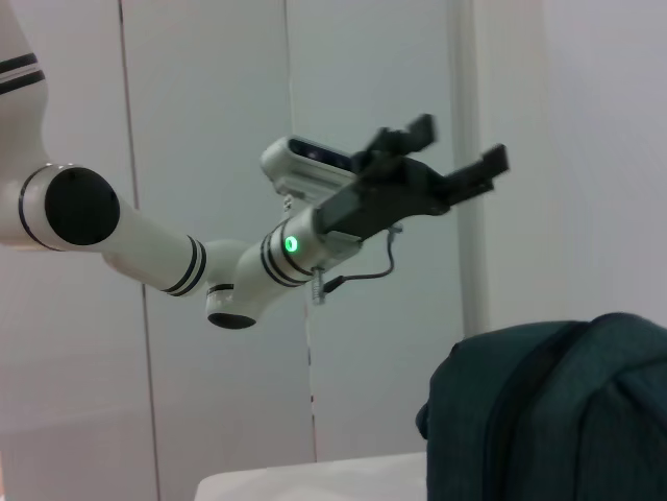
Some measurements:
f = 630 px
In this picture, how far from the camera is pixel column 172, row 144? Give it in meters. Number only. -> 1.53
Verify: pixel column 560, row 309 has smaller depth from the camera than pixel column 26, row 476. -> Yes.
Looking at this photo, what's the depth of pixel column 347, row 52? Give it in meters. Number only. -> 1.51
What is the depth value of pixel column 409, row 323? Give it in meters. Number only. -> 1.53
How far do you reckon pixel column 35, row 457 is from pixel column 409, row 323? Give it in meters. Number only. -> 0.96
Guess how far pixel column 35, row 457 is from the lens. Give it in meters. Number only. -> 1.53
